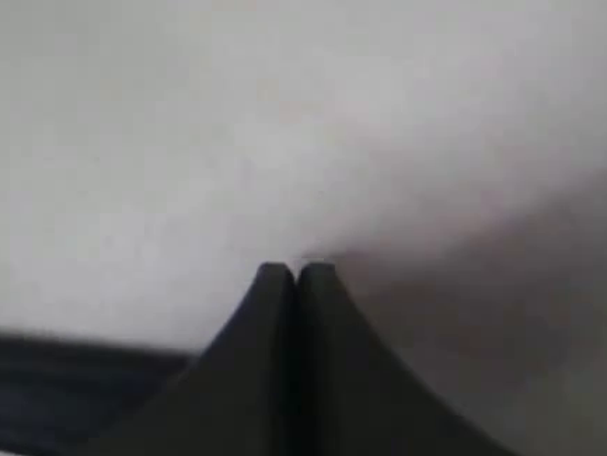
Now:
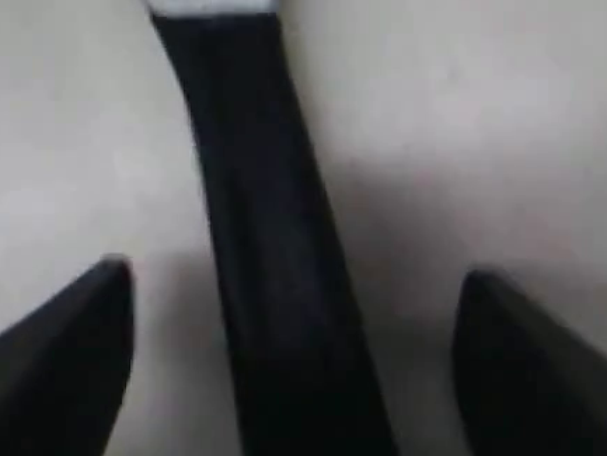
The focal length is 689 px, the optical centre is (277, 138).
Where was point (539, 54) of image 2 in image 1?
[308, 128]
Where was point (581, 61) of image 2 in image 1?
[346, 123]
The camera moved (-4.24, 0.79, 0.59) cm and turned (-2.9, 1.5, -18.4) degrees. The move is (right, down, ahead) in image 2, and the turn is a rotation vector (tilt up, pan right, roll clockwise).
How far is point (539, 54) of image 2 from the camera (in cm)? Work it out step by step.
In image 1: (308, 128)
Lens distortion: small
Without the rotation = (308, 128) rotated by (2.9, -1.5, 18.4) degrees = (297, 101)
Disparity in x = 297 − 539 = -242 px
Pixels from centre = 297 − 277 = 20 px
Depth = (focal length × move right − pixels from centre × move ahead) ÷ disparity = (689 × (-4.24) − 20 × 0.59) ÷ (-242) = (-2921.36 − 11.8) ÷ (-242) = -2933.16 ÷ (-242) = 12.1 cm
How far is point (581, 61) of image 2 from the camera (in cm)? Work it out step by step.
In image 1: (346, 123)
Lens distortion: small
Without the rotation = (346, 123) rotated by (2.9, -1.5, 18.4) degrees = (335, 108)
Disparity in x = 335 − 581 = -246 px
Pixels from centre = 335 − 277 = 58 px
Depth = (focal length × move right − pixels from centre × move ahead) ÷ disparity = (689 × (-4.24) − 58 × 0.59) ÷ (-246) = (-2921.36 − 34.22) ÷ (-246) = -2955.58 ÷ (-246) = 12.0 cm
